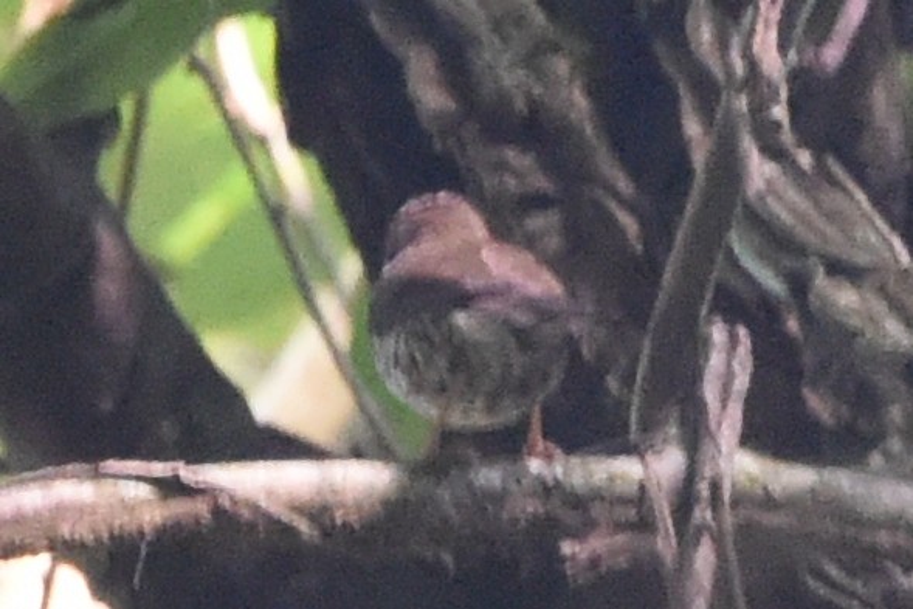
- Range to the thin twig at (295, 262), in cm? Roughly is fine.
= 127
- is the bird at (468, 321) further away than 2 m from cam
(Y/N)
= N
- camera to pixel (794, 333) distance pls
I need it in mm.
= 1068
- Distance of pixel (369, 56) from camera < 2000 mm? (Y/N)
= Y
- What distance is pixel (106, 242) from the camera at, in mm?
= 1039
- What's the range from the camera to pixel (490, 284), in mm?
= 962
